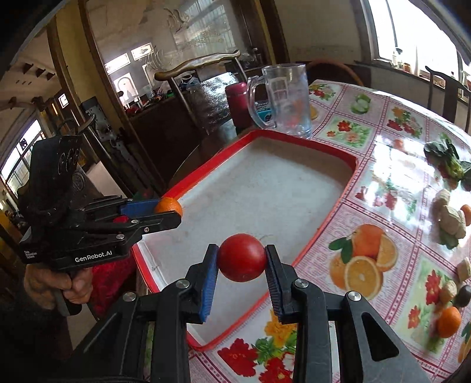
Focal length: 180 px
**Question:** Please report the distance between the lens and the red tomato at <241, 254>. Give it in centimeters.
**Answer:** Roughly 10.1 centimeters

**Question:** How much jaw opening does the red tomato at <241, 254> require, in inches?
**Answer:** Roughly 1.2 inches

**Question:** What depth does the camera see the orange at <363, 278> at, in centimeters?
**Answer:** Roughly 13.9 centimeters

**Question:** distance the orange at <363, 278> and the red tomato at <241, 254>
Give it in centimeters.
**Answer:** Roughly 13.8 centimeters

